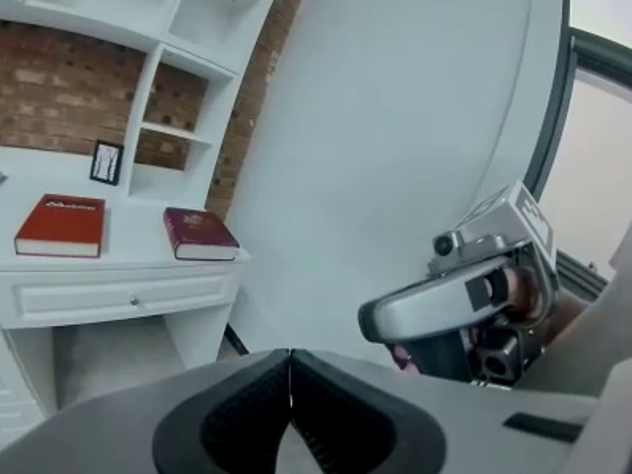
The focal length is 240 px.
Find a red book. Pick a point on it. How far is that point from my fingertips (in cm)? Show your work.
Where the fingertips would meet: pixel (303, 343), depth ≈ 11.0 cm
Red book: pixel (197, 236), depth ≈ 57.1 cm
Ahead = object depth - fingertip depth = 57.1 - 11.0 = 46.1 cm
Right of the fingertips ≈ -22.8 cm
Down from the fingertips ≈ -4.7 cm
Straight-line distance = sqrt(ahead^2 + right^2 + down^2) = sqrt(46.1^2 + (-22.8)^2 + (-4.7)^2) = 51.6 cm
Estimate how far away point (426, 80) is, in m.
0.609
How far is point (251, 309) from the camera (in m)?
1.184
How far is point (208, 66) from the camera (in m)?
0.662
